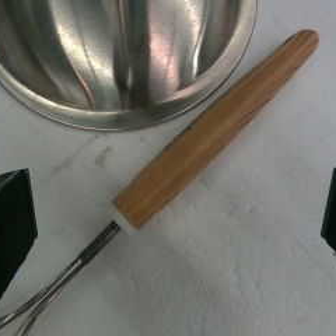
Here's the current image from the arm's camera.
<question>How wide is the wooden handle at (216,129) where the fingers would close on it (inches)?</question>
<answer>0.7 in</answer>
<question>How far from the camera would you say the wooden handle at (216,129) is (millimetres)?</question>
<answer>127 mm</answer>
